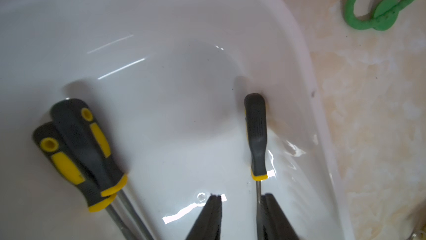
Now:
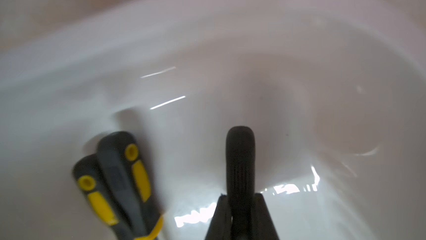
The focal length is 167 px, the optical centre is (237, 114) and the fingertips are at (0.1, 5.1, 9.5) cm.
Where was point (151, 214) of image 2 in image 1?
[115, 170]
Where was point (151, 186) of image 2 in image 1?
[111, 148]
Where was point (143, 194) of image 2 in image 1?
[103, 150]
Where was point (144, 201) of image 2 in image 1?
[106, 156]
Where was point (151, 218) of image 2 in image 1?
[115, 174]
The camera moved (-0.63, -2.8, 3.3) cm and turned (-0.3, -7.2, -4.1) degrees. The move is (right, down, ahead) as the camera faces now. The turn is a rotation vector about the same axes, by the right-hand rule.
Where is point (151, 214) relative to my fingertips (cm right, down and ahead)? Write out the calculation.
In image 1: (115, 170)
Lens distortion: small
Corrected for the turn = (115, 170) rotated by (0.3, 7.2, 4.1) degrees = (142, 157)
Disparity in y = 157 − 214 = -57 px
Pixels from centre = 157 − 114 = 43 px
Depth = (focal length × move down − pixels from centre × move ahead) / disparity = (167 × (-2.8) − 43 × 3.3) / (-57) = (-467.6 − 141.9) / (-57) = -609.5 / (-57) = 10.7 cm
Right of the camera ≈ -5.5 cm
Down from the camera ≈ 6.0 cm
From the fingertips = (right, down, depth) − fingertips = (-5.5, 6.0, 10.7) − (0.1, 5.1, 9.5) = (-5.6, 0.9, 1.2) cm
Between the fingers? no
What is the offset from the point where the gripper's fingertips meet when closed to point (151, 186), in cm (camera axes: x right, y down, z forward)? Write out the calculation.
In image 1: (111, 148)
Lens distortion: small
Corrected for the turn = (111, 148) rotated by (0.3, 7.2, 4.1) degrees = (139, 137)
Disparity in y = 137 − 186 = -49 px
Pixels from centre = 137 − 114 = 23 px
Depth = (focal length × move down − pixels from centre × move ahead) / disparity = (167 × (-2.8) − 23 × 3.3) / (-49) = (-467.6 − 75.9) / (-49) = -543.5 / (-49) = 11.1 cm
Right of the camera ≈ -5.7 cm
Down from the camera ≈ 4.5 cm
From the fingertips = (right, down, depth) − fingertips = (-5.7, 4.5, 11.1) − (0.1, 5.1, 9.5) = (-5.8, -0.6, 1.6) cm
Between the fingers? no
